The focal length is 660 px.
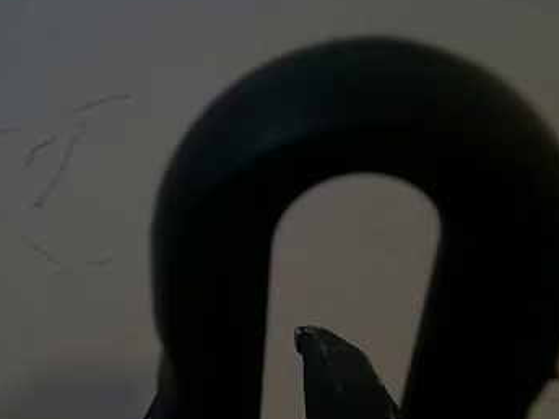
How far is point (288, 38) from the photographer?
202 millimetres

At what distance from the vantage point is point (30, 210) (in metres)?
0.234

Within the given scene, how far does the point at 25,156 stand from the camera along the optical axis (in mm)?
228

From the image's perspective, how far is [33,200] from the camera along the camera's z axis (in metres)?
0.233

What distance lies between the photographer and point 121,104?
0.218 metres
